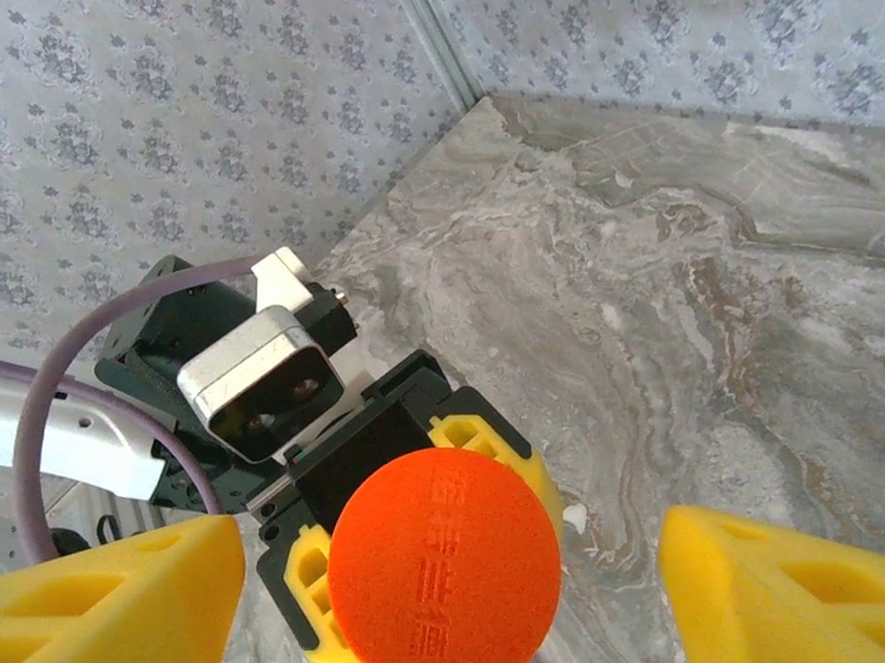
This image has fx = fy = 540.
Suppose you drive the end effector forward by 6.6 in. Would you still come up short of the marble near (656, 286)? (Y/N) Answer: Y
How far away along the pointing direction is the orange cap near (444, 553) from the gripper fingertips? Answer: 1.1 cm
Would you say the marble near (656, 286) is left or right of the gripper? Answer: Right
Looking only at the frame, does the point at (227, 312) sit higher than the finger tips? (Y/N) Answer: Y
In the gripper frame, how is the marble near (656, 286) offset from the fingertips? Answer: 18.7 cm right, 9.4 cm down, 37.6 cm forward
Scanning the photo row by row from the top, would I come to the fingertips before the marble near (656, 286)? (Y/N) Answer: N
